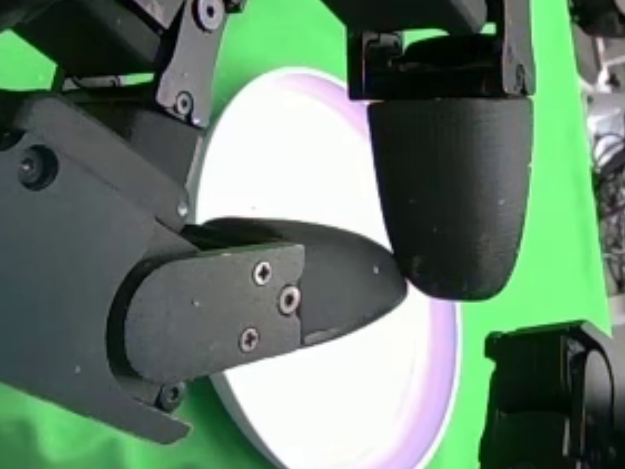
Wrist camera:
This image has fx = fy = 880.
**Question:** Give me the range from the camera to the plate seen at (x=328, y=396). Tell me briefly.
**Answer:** Depth: 41.0 cm.

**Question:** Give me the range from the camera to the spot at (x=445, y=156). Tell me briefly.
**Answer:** Depth: 12.7 cm.

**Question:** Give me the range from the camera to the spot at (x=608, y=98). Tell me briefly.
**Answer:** Depth: 261.1 cm.

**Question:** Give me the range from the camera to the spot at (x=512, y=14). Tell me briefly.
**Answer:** Depth: 13.2 cm.

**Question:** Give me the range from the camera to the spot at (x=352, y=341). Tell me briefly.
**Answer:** Depth: 43.0 cm.

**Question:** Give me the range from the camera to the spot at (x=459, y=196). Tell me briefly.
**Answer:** Depth: 12.9 cm.

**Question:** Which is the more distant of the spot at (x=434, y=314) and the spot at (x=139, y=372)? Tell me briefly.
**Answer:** The spot at (x=434, y=314) is deeper.

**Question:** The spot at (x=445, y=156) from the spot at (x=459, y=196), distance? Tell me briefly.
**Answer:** Close to 0.6 cm.

